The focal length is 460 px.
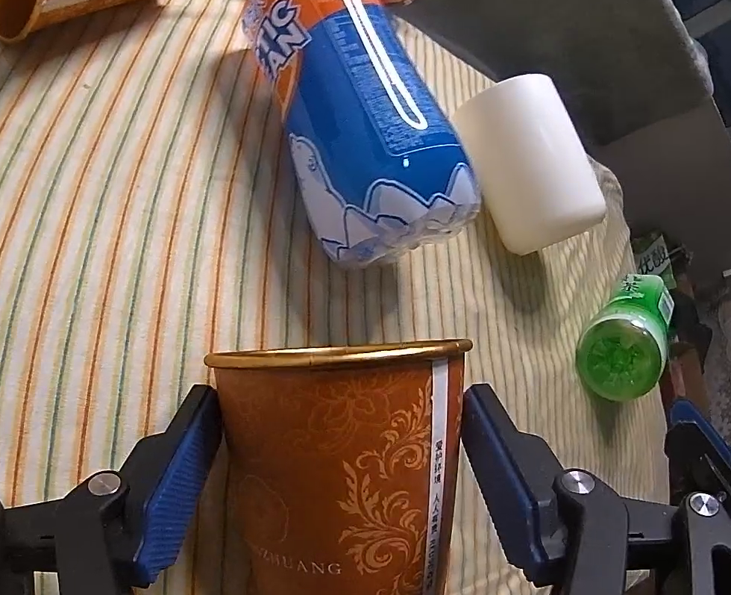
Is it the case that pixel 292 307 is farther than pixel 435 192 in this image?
Yes

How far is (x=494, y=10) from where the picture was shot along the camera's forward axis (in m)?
0.350

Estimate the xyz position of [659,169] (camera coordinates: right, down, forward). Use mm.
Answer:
(435, -181, 555)

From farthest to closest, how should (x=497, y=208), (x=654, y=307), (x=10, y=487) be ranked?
1. (x=654, y=307)
2. (x=497, y=208)
3. (x=10, y=487)

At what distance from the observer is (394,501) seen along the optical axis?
0.093 metres

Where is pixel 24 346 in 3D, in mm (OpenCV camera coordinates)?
(-97, 15, 105)

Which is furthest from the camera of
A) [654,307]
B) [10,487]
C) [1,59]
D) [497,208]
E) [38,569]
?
[654,307]

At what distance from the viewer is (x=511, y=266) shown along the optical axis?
11.05 inches

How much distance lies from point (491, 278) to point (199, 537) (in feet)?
0.678

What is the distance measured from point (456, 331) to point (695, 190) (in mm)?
643

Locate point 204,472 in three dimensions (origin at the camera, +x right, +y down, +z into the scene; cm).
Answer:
(-3.8, 4.3, 10.0)

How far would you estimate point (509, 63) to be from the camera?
1.333 feet

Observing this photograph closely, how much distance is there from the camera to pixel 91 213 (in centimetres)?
13.0

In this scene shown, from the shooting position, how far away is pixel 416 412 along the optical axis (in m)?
0.095

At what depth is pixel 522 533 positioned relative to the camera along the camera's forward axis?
0.074m

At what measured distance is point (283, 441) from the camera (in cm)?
9.2

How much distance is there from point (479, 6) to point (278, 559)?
429 millimetres

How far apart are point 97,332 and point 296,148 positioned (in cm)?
9.8

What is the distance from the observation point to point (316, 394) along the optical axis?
3.53 inches

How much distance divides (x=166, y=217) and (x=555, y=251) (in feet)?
0.928

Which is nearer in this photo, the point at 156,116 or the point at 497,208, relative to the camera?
the point at 156,116

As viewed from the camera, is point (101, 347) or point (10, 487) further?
point (101, 347)

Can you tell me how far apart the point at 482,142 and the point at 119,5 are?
0.209m
